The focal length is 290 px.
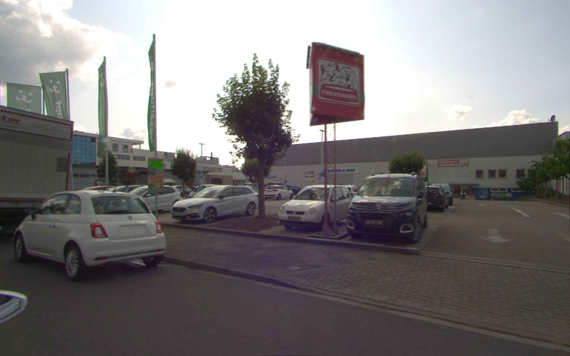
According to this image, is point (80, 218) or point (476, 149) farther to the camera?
point (476, 149)

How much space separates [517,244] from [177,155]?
3834 cm

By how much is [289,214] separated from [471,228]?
20.7 feet

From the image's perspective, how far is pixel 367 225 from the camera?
731cm

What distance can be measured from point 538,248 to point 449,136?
2190 inches

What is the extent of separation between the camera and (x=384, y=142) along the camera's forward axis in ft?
203

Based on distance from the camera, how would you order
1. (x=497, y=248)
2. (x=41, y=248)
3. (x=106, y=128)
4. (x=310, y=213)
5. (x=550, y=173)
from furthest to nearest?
(x=550, y=173)
(x=106, y=128)
(x=310, y=213)
(x=497, y=248)
(x=41, y=248)

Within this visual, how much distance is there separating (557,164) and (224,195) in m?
31.5

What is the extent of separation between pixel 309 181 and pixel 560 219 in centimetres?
5859

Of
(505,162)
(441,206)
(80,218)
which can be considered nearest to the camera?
(80,218)

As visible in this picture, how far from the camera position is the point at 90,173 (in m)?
52.7

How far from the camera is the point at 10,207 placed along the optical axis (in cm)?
990

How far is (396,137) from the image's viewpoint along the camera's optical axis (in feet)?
199

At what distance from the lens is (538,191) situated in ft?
131

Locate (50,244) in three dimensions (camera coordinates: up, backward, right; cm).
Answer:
(-107, -534, -431)

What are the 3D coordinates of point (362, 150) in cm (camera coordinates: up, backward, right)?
(697, -6436, 1711)

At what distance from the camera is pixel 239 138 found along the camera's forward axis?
12.3 m

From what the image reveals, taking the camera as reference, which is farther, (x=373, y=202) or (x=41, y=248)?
(x=373, y=202)

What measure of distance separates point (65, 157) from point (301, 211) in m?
7.72

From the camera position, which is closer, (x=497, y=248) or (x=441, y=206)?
(x=497, y=248)

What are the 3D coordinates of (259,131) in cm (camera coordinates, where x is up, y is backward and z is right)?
(191, -1115, -101)

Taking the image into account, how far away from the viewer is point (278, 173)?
250ft

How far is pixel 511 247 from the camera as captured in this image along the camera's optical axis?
22.9 ft
